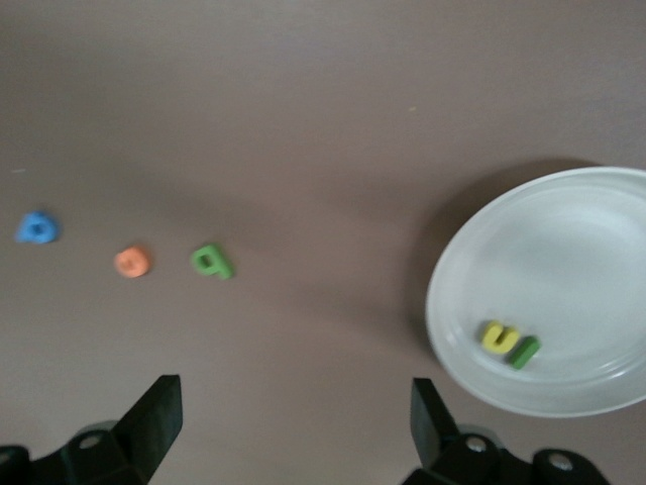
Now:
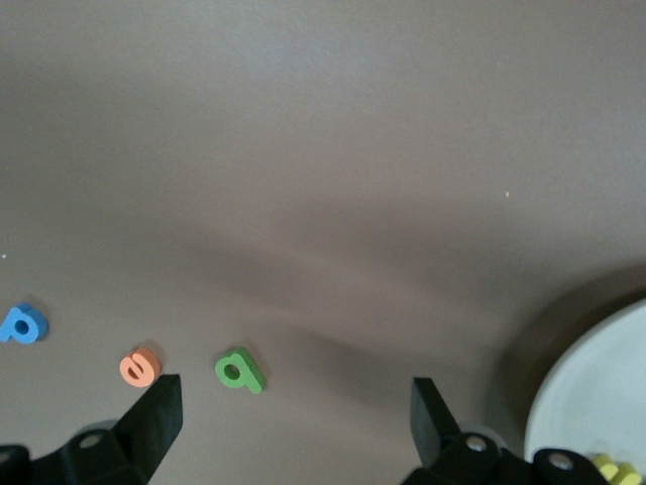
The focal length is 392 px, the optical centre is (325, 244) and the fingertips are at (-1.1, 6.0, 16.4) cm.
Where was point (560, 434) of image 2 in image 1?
[462, 307]
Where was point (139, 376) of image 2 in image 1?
[131, 268]
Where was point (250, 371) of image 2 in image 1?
[221, 260]
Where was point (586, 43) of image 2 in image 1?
out of view
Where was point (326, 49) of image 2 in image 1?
out of view
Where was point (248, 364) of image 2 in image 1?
[220, 255]
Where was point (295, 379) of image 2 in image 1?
[257, 267]
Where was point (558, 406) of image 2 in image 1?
[458, 283]
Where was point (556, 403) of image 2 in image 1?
[456, 280]
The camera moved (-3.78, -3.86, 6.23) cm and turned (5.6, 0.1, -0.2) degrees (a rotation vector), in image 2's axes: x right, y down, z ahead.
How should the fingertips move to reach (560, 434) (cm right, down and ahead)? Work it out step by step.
Same point in image 1: (462, 307)
Lens distortion: small
With the camera's turn undone = (462, 307) rotated by (-5.6, -0.1, 0.2) degrees = (464, 347)
Shift in x = 464 - 560 = -96 px
Pixels from centre = 464 - 325 = 139 px
Depth = (focal length × move right - pixels from centre × move ahead) / shift = (392 × (-3.78) - 139 × 6.23) / (-96) = (-1481.76 - 865.97) / (-96) = -2347.73 / (-96) = 24.5 cm
Right of the camera ≈ 14.9 cm
Down from the camera ≈ 12.1 cm
From the fingertips = (right, down, depth) - fingertips = (14.9, 12.1, 24.5) - (-1.1, 6.0, 16.4) = (16.0, 6.1, 8.1) cm
Is that point where the fingertips would close? no
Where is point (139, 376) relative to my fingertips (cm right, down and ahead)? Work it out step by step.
Same point in image 1: (131, 268)
Lens distortion: small
With the camera's turn undone = (131, 268) rotated by (-5.6, -0.1, 0.2) degrees = (128, 306)
Shift in y = 306 - 376 = -70 px
Pixels from centre = 306 - 244 = 62 px
Depth = (focal length × move down - pixels from centre × move ahead) / shift = (392 × (-3.86) - 62 × 6.23) / (-70) = (-1513.12 - 386.26) / (-70) = -1899.38 / (-70) = 27.1 cm
Right of the camera ≈ -13.0 cm
Down from the camera ≈ 9.2 cm
From the fingertips = (right, down, depth) - fingertips = (-13.0, 9.2, 27.1) - (-1.1, 6.0, 16.4) = (-11.9, 3.2, 10.7) cm
Is that point where the fingertips would close? no
